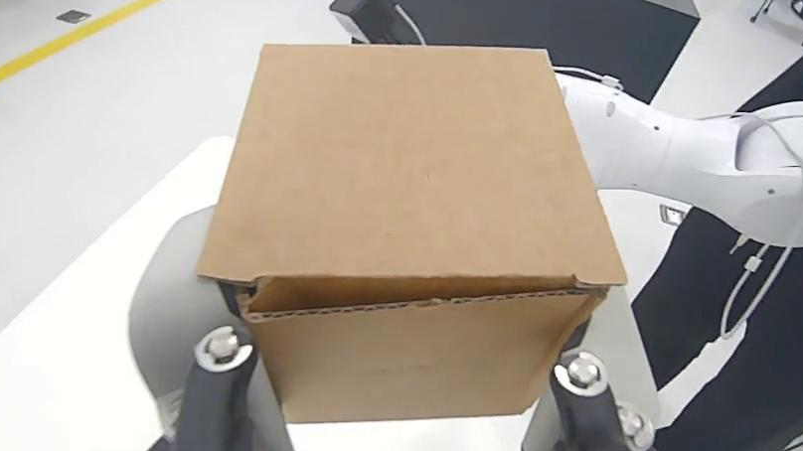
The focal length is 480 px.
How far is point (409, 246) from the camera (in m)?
0.09
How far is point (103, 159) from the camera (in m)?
1.63
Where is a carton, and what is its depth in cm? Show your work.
Location: (409, 240)
Opposite edges: (207, 233), (612, 236)
Span in pixels = sqrt((612 - 207)**2 + (236 - 233)**2) = 405 px
True span ~ 8.1 cm
Distance from the camera = focal length * true span / span in pixels = 480 * 8.1 / 405 = 9.6 cm
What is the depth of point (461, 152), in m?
0.10
